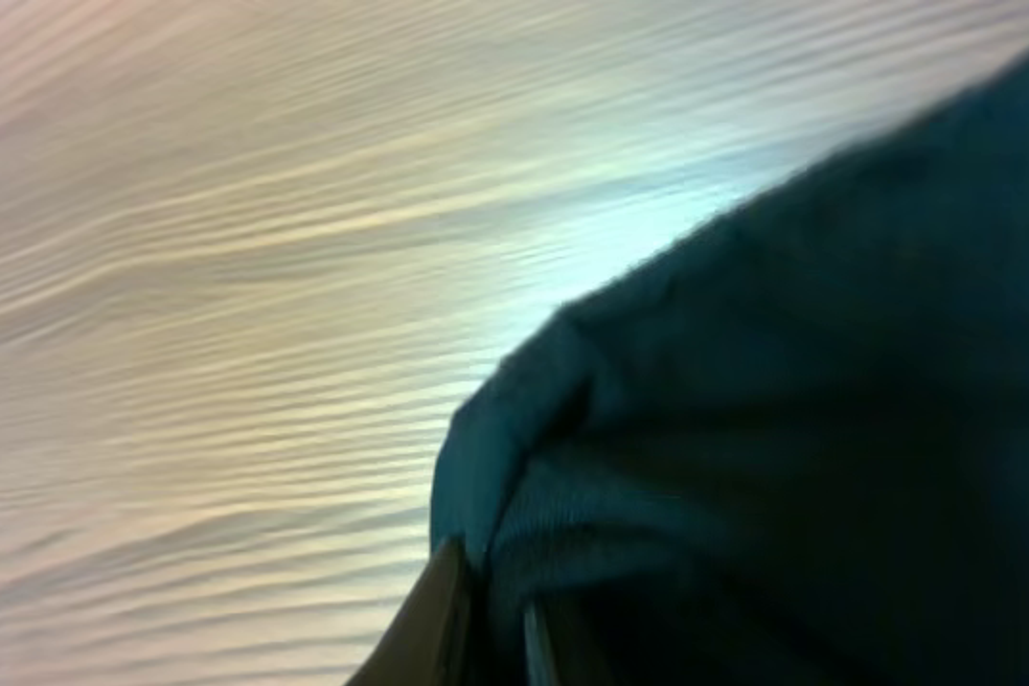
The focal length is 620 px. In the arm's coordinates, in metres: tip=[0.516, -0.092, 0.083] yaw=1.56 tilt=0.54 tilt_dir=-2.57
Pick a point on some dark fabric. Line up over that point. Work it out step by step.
Dark fabric: at (778, 457)
Where the gripper would land: (592, 467)
Error right in the image ≈ 0.051 m
Error up in the image ≈ 0.004 m
Image right, in the arm's axes = (cos(yaw), sin(yaw)) = (cos(1.56), sin(1.56)) = (0.011, 1.000)
Image up, in the arm's axes = (-sin(yaw), cos(yaw)) = (-1.000, 0.011)
Move = error right · image right + error up · image up = 0.051 · (0.011, 1.000) + 0.004 · (-1.000, 0.011) = (-0.003, 0.051) m
New position = tip + move = (0.516, -0.092) + (-0.003, 0.051) = (0.513, -0.041) m
Distance to move = √((-0.003)² + 0.051²) = 0.051 m
Already lined up (within 0.02 m)? 0.051 ≥ 0.02, so no
